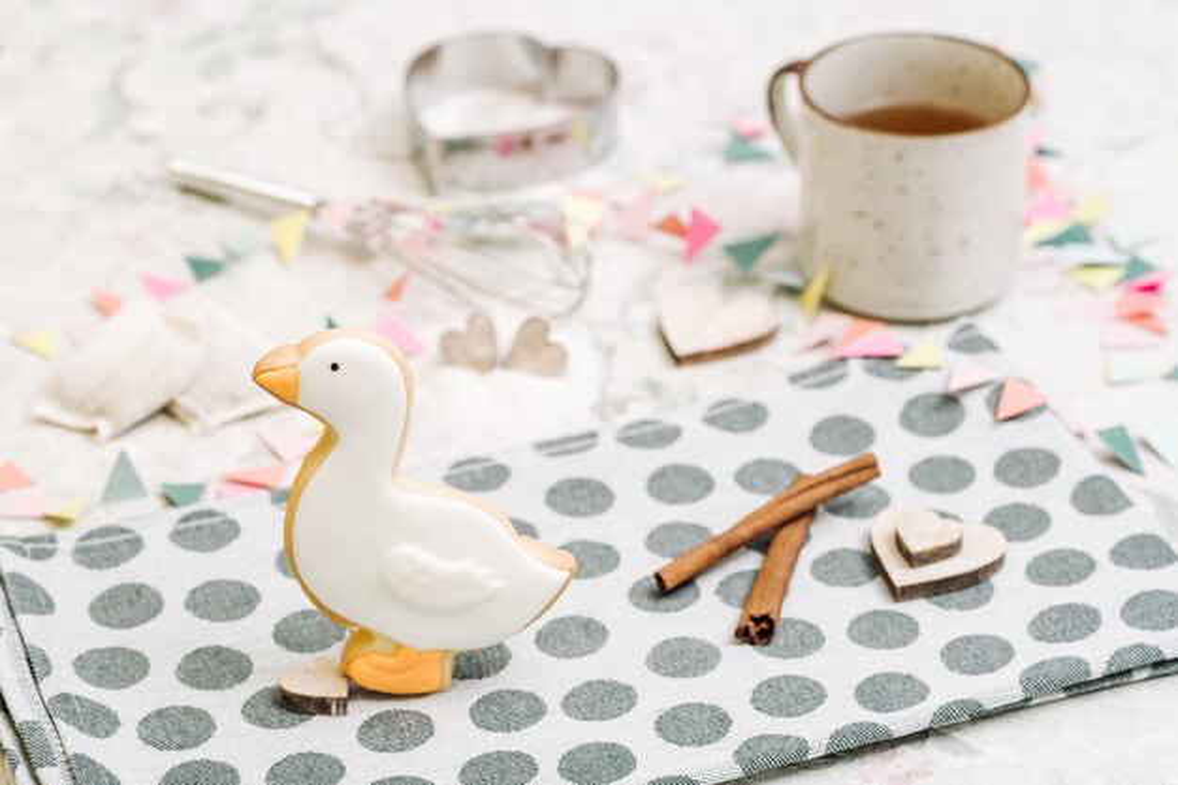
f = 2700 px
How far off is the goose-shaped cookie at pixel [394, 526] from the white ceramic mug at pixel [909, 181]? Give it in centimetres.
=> My estimate is 24 centimetres.
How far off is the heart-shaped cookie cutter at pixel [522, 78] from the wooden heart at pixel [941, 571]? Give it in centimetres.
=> My estimate is 34 centimetres.
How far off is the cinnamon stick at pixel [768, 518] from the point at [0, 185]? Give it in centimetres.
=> My estimate is 36 centimetres.
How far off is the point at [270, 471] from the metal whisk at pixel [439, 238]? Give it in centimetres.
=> My estimate is 14 centimetres.
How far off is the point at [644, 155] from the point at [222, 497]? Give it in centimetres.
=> My estimate is 26 centimetres.
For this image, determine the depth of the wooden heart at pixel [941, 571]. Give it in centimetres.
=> It's about 80 centimetres away.
